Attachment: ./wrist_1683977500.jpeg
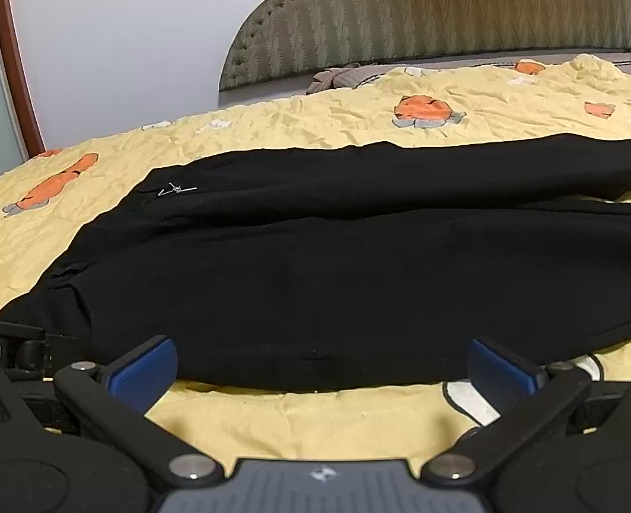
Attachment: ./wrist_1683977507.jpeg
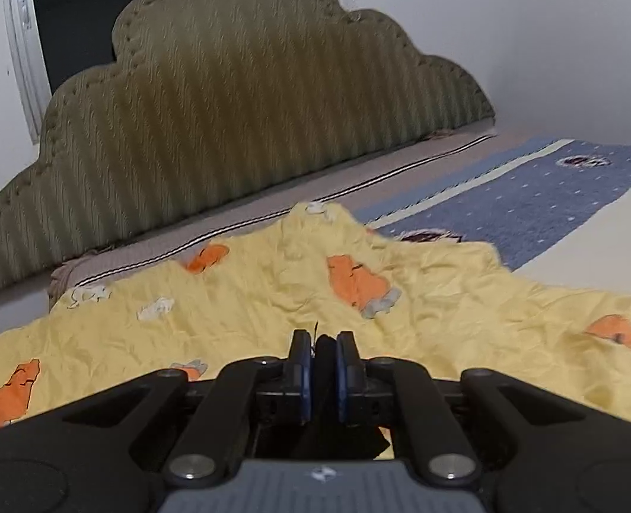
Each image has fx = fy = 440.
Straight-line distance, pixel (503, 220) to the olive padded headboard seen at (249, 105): 93.3 cm.
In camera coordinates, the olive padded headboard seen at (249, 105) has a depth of 136.7 cm.
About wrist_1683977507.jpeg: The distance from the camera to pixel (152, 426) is 6.9 cm.
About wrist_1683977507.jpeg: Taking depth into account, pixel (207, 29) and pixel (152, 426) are 143.7 cm apart.
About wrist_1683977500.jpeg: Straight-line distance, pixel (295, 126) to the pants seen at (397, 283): 41.1 cm.
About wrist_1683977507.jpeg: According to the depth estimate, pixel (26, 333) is 67.7 cm from the camera.
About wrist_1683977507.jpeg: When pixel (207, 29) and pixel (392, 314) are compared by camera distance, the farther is pixel (207, 29).
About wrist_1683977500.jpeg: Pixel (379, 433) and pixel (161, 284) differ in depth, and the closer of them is pixel (379, 433).
